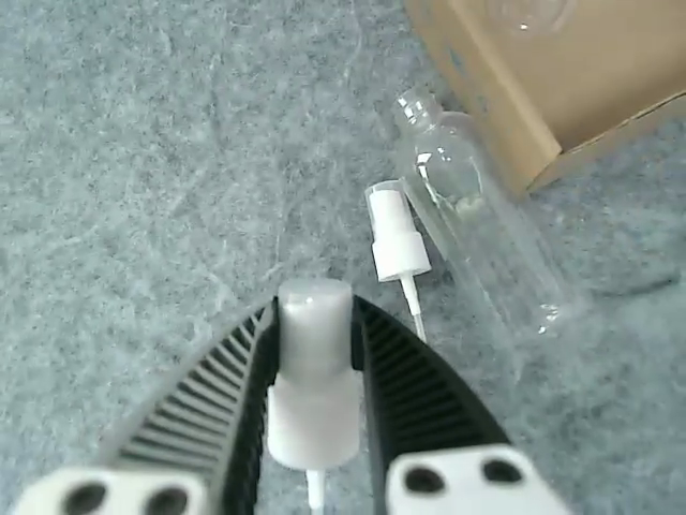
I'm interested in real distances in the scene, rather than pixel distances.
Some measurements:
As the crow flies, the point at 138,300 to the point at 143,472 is 19.2 cm.
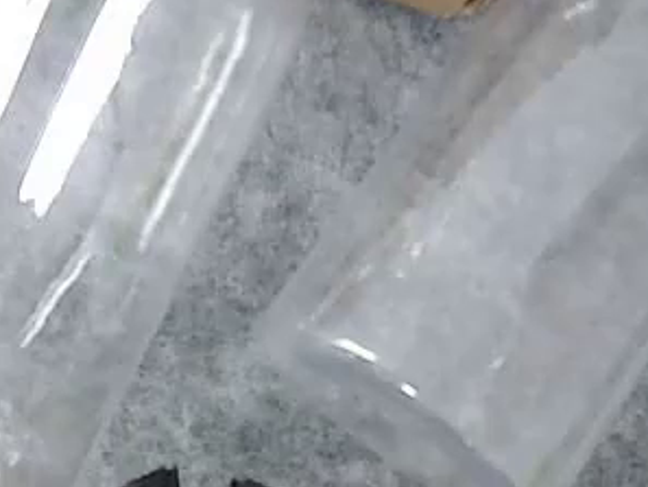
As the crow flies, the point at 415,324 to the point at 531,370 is 1.9 cm.
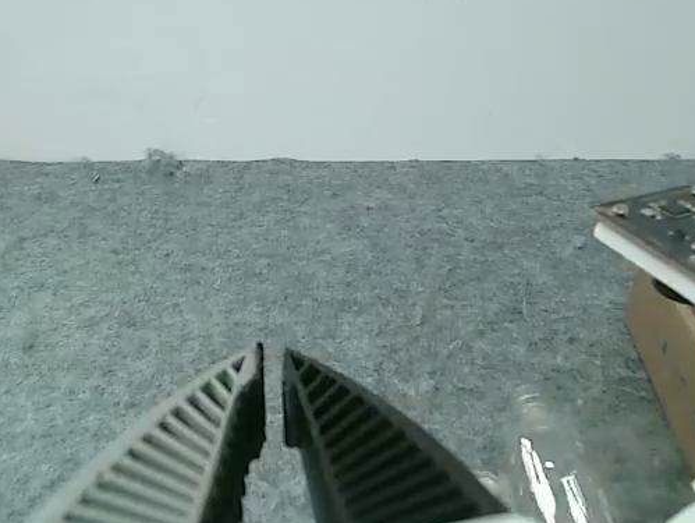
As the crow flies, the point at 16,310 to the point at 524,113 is 48.5 cm.
